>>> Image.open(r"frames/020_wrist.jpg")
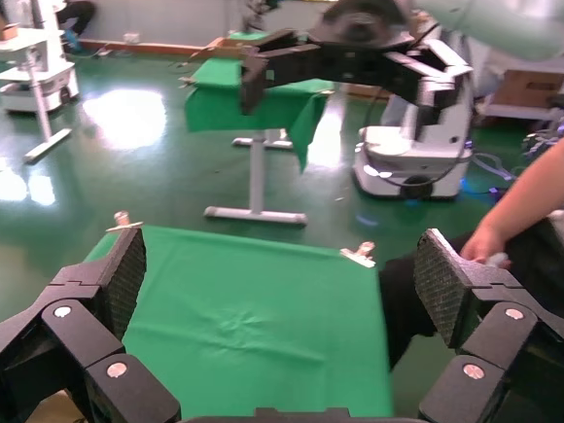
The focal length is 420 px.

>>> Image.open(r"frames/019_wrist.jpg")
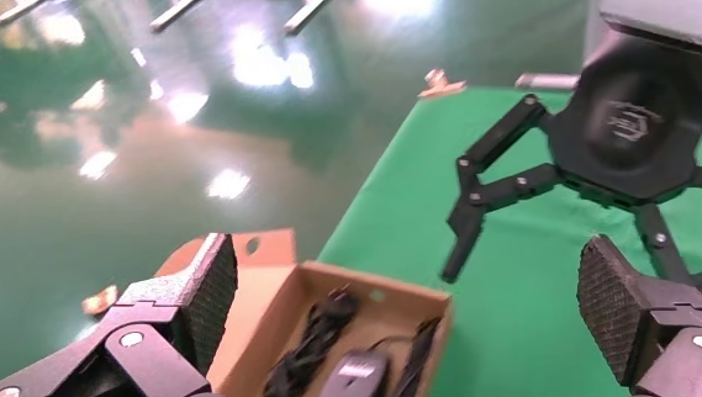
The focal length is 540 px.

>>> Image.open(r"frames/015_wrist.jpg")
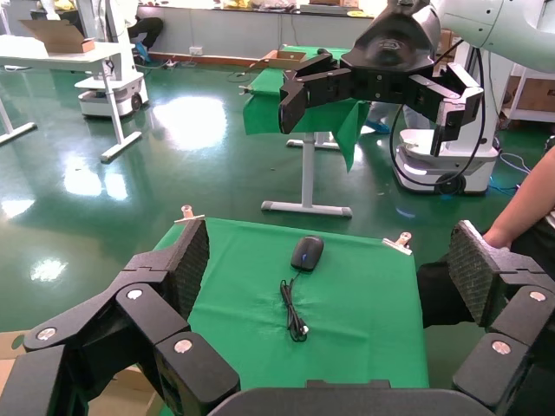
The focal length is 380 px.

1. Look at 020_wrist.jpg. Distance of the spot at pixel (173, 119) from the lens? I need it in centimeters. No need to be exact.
356
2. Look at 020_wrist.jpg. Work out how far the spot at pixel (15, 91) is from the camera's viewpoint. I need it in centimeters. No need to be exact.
350
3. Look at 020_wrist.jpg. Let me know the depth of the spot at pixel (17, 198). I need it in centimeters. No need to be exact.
243
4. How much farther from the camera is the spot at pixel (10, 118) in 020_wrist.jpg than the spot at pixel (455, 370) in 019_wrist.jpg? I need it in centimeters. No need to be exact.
285
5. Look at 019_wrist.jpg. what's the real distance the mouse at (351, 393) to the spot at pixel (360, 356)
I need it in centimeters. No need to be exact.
4
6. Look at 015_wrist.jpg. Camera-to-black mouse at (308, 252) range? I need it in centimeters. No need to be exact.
82
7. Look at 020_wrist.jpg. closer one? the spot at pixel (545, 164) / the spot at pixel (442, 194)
spot at pixel (545, 164)
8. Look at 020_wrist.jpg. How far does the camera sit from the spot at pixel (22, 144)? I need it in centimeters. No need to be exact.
301
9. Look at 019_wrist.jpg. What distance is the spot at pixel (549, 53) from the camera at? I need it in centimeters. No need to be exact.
241
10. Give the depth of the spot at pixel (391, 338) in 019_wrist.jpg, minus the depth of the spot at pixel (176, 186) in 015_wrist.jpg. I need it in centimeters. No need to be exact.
-216
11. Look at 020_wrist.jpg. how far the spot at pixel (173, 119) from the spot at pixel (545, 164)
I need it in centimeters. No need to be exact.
321
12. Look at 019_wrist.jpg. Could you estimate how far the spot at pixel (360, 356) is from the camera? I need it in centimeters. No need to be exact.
52
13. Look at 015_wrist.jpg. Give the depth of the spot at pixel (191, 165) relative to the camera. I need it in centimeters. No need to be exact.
297
